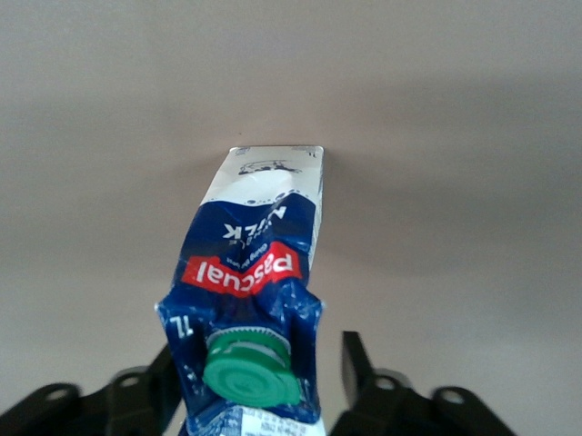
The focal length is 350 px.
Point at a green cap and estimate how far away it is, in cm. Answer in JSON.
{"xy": [247, 370], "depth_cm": 11.6}
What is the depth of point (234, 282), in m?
0.14
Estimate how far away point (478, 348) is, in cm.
37.8
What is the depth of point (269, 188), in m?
0.20
